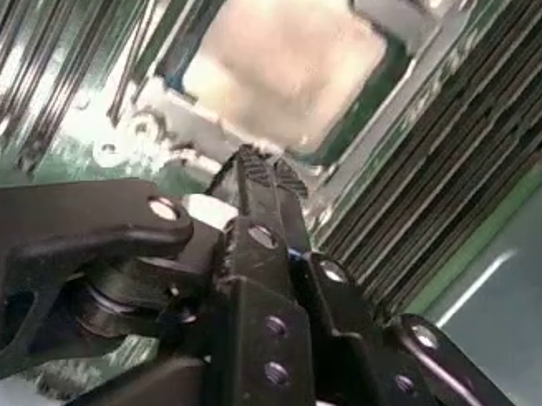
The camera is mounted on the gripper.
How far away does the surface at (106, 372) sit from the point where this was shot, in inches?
9.0
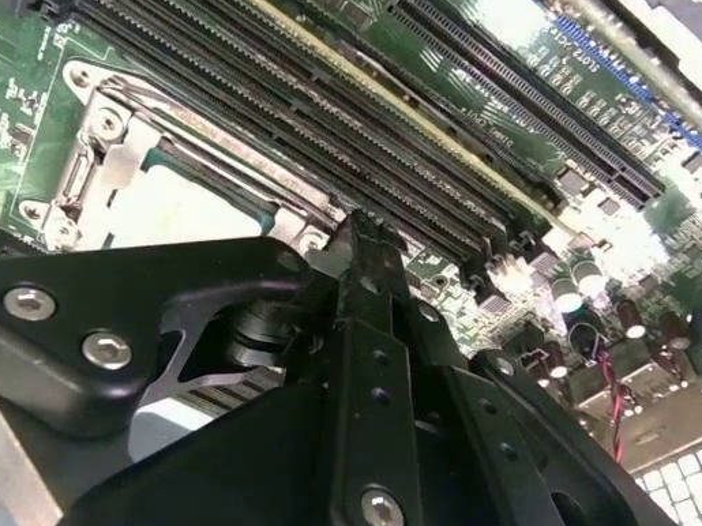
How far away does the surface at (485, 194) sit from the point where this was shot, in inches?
6.2
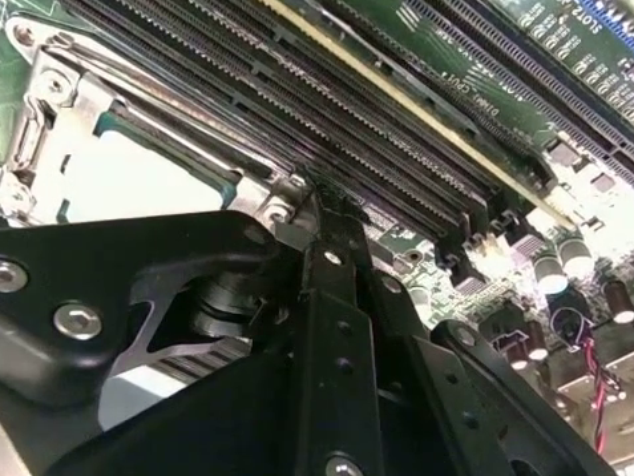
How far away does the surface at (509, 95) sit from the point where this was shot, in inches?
5.2
